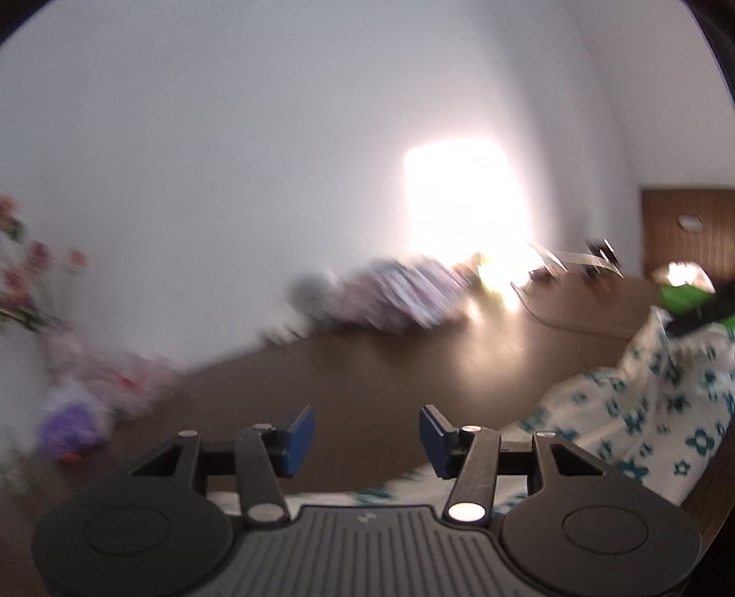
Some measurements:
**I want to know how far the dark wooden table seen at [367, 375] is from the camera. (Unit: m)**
about 0.482 m

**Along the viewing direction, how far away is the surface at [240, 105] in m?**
about 0.674 m

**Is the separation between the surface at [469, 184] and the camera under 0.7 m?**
no

